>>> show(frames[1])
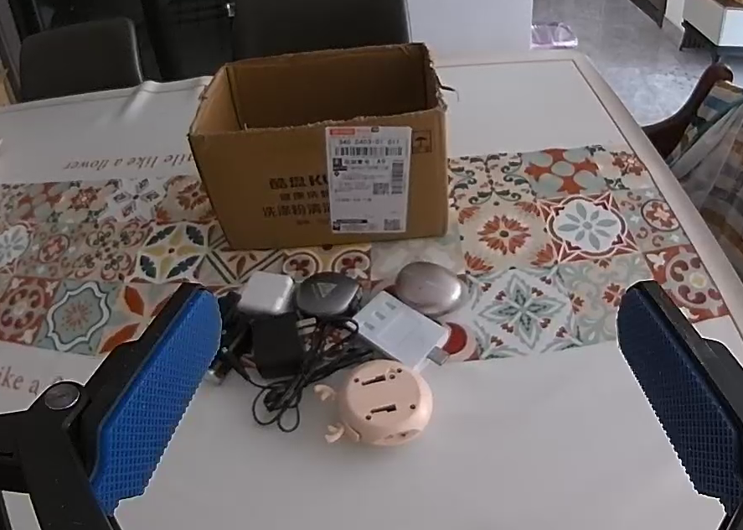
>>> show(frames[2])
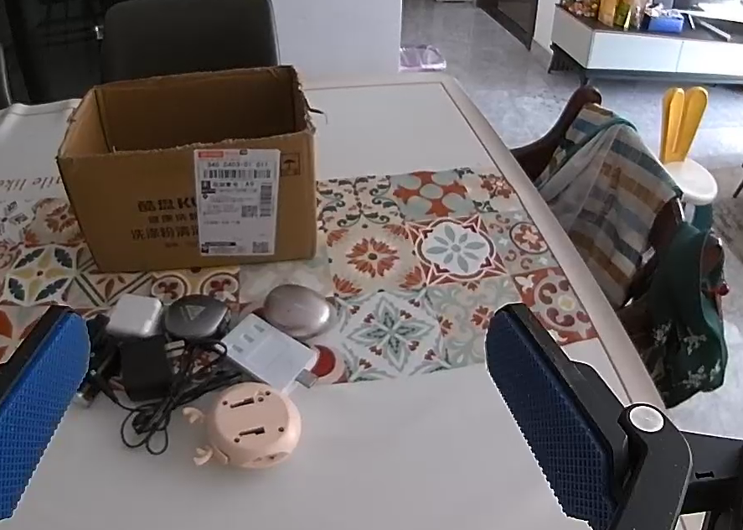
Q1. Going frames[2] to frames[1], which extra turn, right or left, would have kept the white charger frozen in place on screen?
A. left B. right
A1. B.

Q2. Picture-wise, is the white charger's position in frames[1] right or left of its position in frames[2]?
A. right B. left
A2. A.

